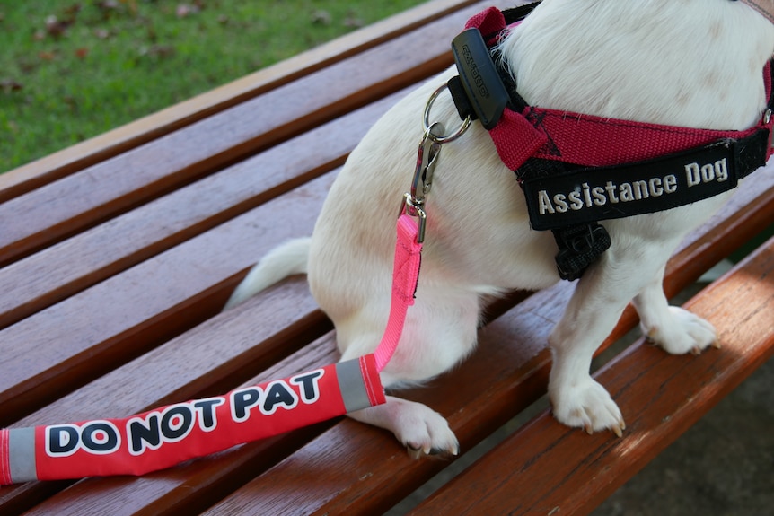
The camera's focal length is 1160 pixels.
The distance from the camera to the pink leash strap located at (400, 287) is 69 cm.
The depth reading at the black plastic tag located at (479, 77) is 64 cm.
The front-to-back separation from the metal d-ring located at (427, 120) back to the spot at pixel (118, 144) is 33 cm.
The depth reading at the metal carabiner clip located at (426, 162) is 67 cm.
